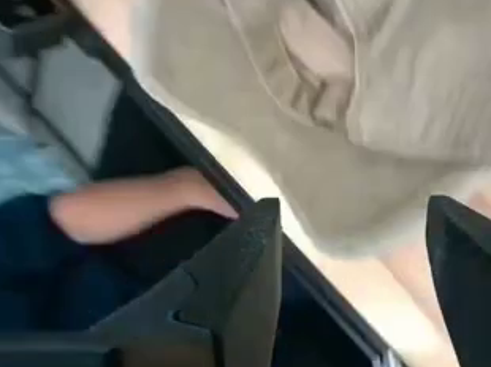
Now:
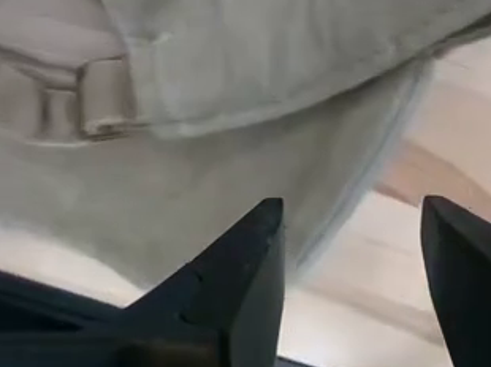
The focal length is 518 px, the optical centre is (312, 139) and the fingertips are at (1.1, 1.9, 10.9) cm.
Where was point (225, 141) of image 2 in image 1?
[382, 157]
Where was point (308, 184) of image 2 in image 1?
[410, 199]
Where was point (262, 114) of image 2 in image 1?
[407, 153]
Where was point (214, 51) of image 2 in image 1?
[397, 107]
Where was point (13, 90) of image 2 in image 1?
[287, 79]
